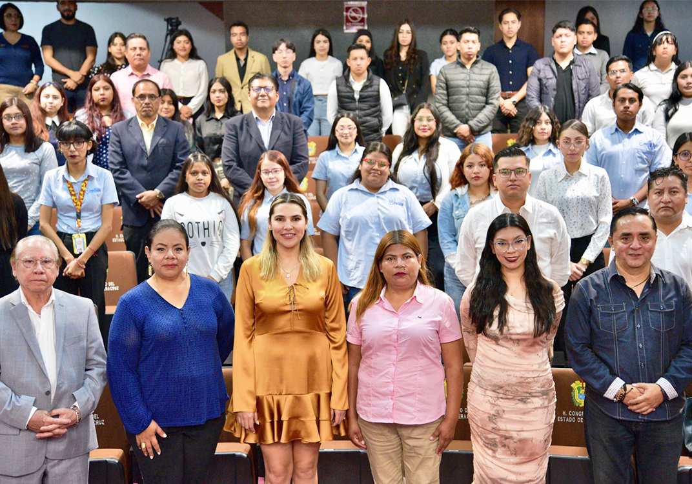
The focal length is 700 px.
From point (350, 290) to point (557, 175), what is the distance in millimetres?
1293

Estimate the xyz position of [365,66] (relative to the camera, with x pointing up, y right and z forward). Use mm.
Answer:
(1417, 159, 5633)

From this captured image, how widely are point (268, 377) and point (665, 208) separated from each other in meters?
1.94

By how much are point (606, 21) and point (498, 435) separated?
6.40 m

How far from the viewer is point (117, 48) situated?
6.14 m

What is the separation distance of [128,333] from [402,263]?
1015 mm

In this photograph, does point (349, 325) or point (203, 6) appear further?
point (203, 6)

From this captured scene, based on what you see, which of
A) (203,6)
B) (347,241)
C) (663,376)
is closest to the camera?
(663,376)

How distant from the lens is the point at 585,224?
3732 millimetres

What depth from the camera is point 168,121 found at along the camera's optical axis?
4328 mm

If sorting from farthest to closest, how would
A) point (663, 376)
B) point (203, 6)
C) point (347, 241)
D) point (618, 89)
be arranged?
point (203, 6) → point (618, 89) → point (347, 241) → point (663, 376)

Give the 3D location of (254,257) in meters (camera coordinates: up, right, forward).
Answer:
(-0.06, -0.35, 2.65)

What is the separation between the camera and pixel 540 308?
2.49 m

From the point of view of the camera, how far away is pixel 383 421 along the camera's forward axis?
2561 mm

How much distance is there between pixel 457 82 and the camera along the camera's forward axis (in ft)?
18.3

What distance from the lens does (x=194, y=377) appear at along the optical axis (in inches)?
97.8

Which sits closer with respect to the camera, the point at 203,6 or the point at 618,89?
the point at 618,89

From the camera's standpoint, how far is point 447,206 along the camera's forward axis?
3.76 metres

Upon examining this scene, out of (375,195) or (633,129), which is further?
(633,129)

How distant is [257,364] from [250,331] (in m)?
0.13

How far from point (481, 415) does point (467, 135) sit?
324 centimetres

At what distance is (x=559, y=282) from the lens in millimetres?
3252

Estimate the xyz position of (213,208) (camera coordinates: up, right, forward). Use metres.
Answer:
(0.18, -0.71, 3.73)
